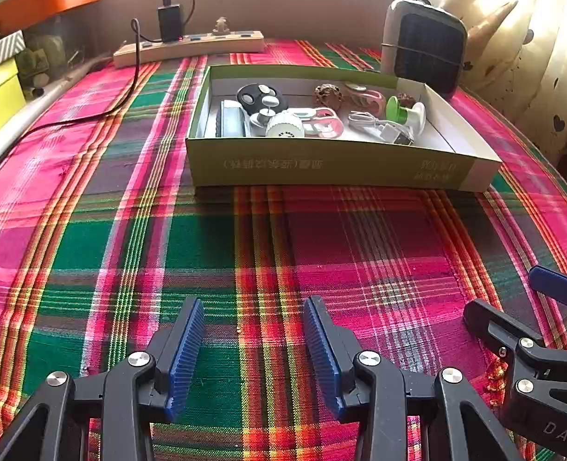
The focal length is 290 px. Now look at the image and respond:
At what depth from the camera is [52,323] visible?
10.5 cm

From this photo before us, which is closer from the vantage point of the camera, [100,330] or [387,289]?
[100,330]

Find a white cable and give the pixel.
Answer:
[378, 127]

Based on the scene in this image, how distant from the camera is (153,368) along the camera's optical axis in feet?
0.221

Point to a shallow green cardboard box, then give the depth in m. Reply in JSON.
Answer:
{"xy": [322, 167], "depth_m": 0.171}

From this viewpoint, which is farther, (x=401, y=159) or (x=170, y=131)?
(x=170, y=131)

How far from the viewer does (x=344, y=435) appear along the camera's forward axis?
93 millimetres

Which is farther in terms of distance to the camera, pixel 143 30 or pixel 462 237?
pixel 143 30

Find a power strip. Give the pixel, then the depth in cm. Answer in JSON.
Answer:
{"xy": [188, 48], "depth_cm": 37.2}

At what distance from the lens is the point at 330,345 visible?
3.26 inches

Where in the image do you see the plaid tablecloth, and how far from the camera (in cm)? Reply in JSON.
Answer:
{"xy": [207, 250], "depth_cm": 14.6}

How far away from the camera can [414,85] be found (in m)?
0.269

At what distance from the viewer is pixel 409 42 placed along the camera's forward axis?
0.278 m

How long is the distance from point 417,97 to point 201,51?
33.0 cm

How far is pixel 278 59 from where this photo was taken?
369mm

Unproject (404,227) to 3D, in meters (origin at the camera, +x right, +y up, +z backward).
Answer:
(0.077, 0.002, -0.169)

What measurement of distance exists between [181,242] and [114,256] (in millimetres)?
40

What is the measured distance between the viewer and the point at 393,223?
17.1 centimetres

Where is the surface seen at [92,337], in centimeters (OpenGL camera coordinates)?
(-8.9, -5.1, -10.6)

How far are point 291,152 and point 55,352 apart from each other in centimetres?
16.8

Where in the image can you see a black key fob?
(260,95)

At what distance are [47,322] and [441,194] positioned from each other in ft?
0.884
